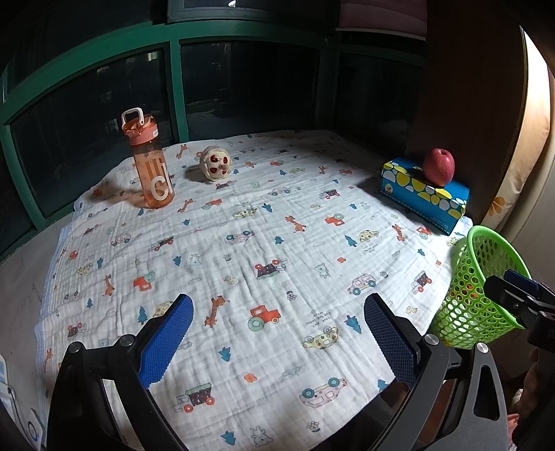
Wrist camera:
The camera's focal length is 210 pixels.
Estimate depth: the surface at (357, 248). Give it in cm.
Answer: 36.0
camera to the surface at (186, 223) distance pls
Give it in cm.
Answer: 40.0
What's the depth of the surface at (262, 398) in this frame in cm?
Answer: 18.8
Estimate the distance from the camera to the surface at (395, 278). Give it in cm.
Answer: 30.6
Please report the distance between the lens and the surface at (217, 130). Give it in cm.
Answer: 65.5
Can you tell me which is farther away, the surface at (248, 303) or the surface at (168, 108)?
Answer: surface at (168, 108)
